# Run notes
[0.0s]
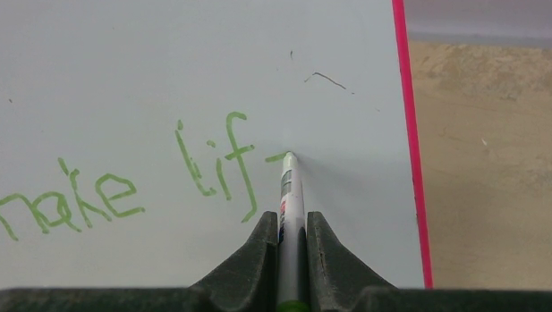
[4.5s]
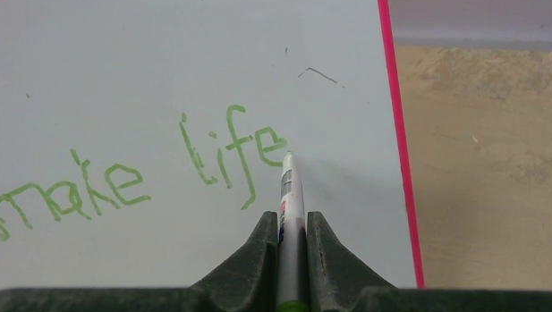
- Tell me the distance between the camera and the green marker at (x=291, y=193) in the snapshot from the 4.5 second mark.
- 162 mm
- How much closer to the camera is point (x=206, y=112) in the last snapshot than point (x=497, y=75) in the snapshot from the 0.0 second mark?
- 197 mm
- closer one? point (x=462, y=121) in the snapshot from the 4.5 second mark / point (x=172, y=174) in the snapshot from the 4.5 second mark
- point (x=172, y=174) in the snapshot from the 4.5 second mark
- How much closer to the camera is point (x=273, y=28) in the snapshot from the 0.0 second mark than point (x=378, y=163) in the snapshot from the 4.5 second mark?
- 36 mm
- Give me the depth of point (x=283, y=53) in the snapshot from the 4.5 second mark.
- 220 mm
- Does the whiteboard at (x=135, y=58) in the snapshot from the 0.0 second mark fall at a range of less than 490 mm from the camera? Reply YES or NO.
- YES
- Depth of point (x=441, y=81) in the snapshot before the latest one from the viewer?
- 439 mm
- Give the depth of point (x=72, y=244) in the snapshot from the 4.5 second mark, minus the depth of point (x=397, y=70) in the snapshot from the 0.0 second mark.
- 59 mm
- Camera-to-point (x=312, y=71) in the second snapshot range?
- 222 mm
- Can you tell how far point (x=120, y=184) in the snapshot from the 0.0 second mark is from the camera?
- 228 mm
